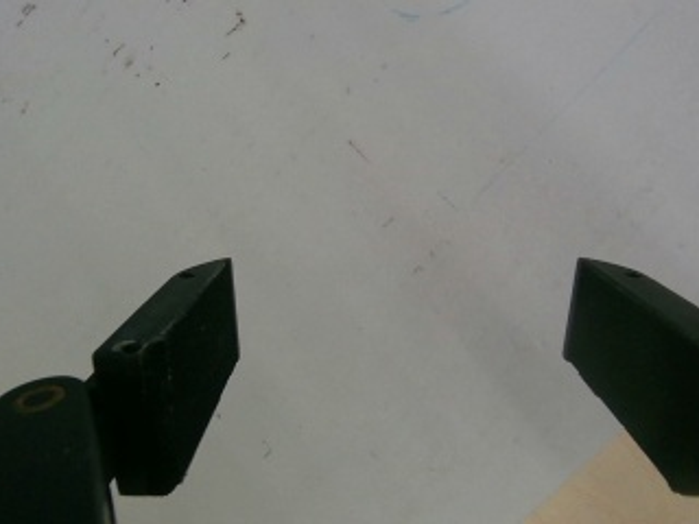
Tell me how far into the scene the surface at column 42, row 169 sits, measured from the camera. I'd say 10.6 inches.
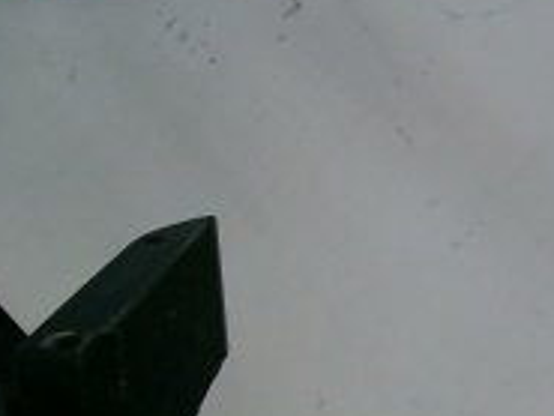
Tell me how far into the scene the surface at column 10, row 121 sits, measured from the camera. I'd say 16.3 inches.
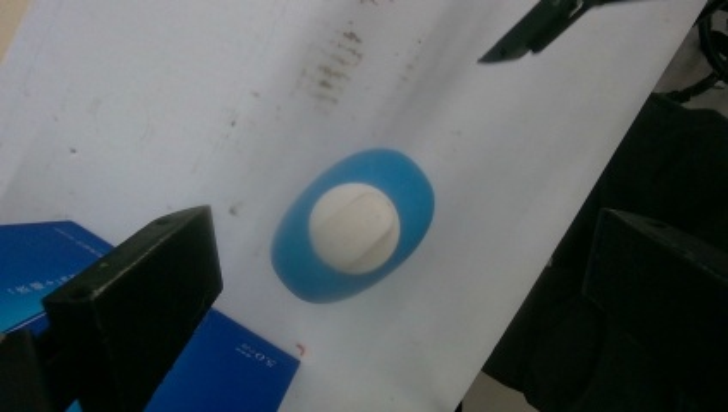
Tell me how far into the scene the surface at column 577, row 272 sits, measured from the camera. I'd say 19.1 inches.
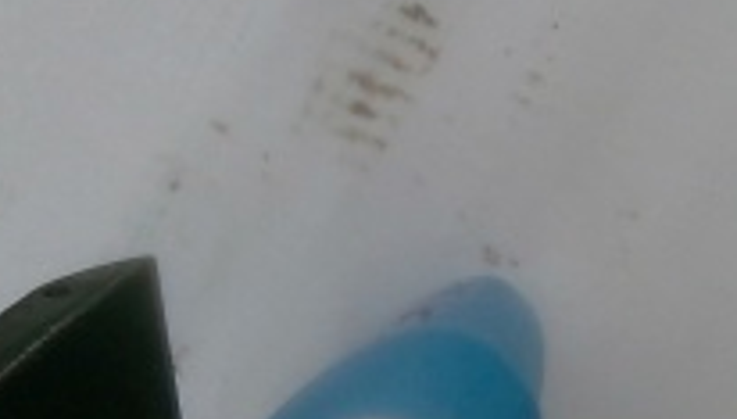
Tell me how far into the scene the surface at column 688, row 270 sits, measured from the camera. I'd say 11.9 inches.
